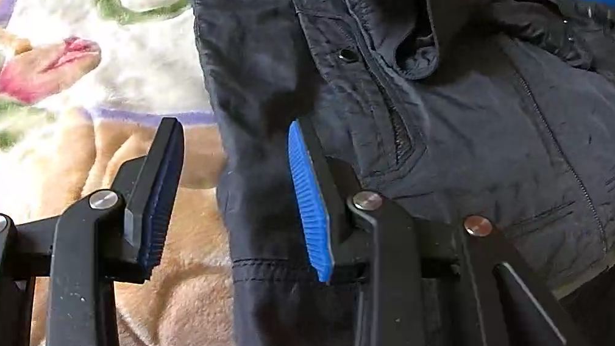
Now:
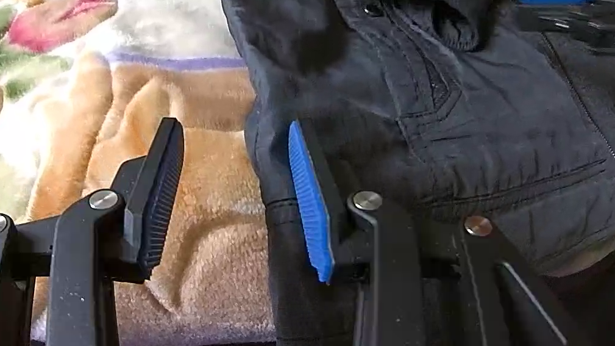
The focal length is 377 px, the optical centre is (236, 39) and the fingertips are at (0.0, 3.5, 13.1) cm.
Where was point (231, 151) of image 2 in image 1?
[202, 208]
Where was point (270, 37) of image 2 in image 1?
[241, 101]
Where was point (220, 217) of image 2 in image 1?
[192, 268]
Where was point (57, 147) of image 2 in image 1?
[45, 201]
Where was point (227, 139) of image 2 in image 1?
[199, 197]
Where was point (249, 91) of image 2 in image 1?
[221, 150]
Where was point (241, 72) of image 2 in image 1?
[215, 129]
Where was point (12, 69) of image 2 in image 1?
[2, 119]
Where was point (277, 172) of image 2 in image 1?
[243, 230]
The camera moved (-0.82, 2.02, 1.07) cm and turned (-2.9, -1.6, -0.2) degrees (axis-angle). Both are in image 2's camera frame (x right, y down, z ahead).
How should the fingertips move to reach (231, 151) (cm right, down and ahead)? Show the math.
In image 1: (202, 208)
Lens distortion: too large to triangulate
Depth ≈ 13.7 cm
Right of the camera = (x - centre x) * depth / focal length = (231 - 236) * 13.7 / 377 = -0.2 cm
Down from the camera = (y - centre y) * depth / focal length = (151 - 39) * 13.7 / 377 = 4.1 cm
From the fingertips = (right, down, depth) - fingertips = (-0.2, 4.1, 13.7) - (0.0, 3.5, 13.1) = (-0.2, 0.6, 0.6) cm
Between the fingers? yes
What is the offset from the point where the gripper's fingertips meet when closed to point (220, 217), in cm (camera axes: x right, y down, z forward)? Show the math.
In image 1: (192, 268)
Lens distortion: too large to triangulate
Depth ≈ 11.7 cm
Right of the camera ≈ -0.5 cm
Down from the camera ≈ 6.0 cm
From the fingertips = (right, down, depth) - fingertips = (-0.5, 6.0, 11.7) - (0.0, 3.5, 13.1) = (-0.5, 2.5, -1.4) cm
Between the fingers? no
